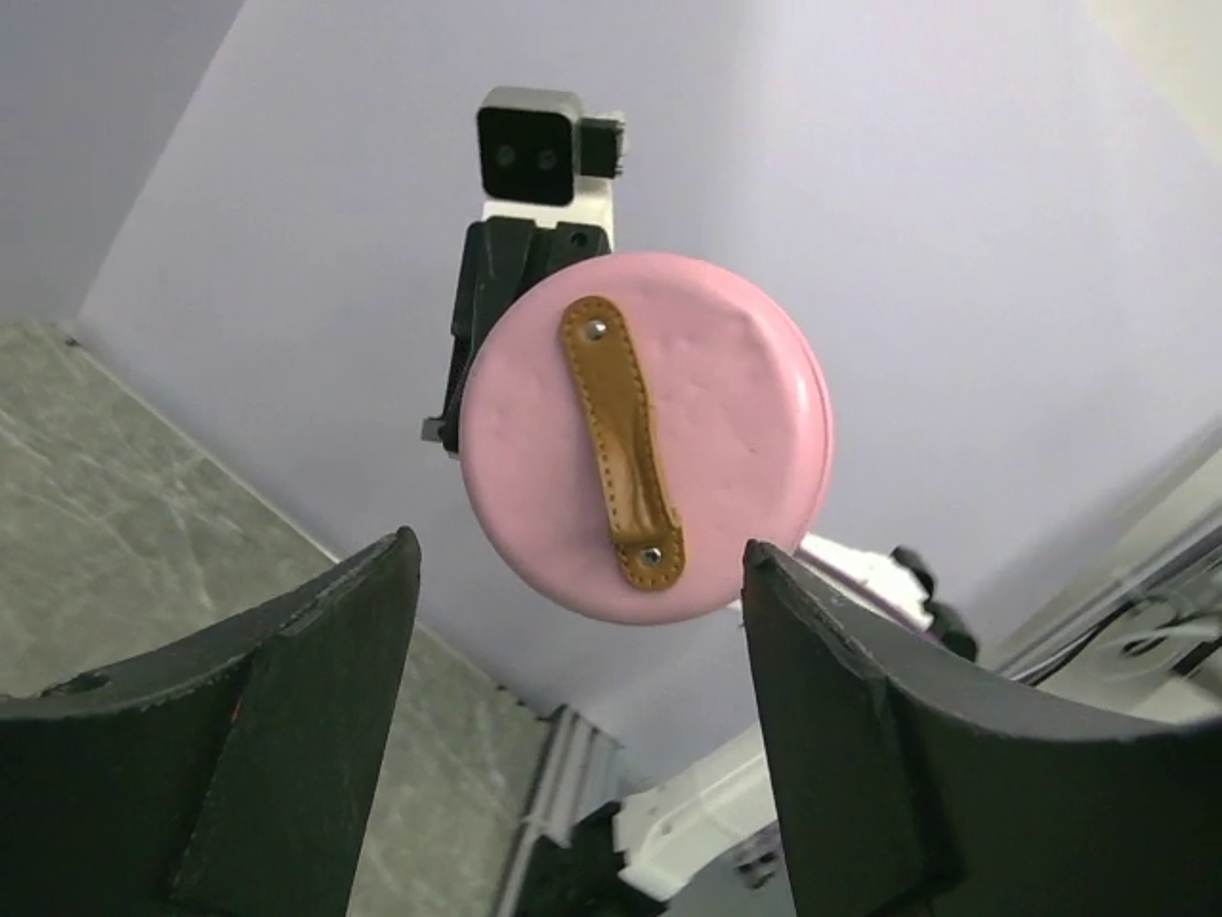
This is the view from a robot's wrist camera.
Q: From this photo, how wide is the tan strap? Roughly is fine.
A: approximately 16 millimetres
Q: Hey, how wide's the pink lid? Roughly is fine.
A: approximately 103 millimetres
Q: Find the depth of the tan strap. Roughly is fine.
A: approximately 193 millimetres
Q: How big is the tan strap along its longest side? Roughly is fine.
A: approximately 80 millimetres
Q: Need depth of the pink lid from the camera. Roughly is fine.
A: approximately 195 millimetres
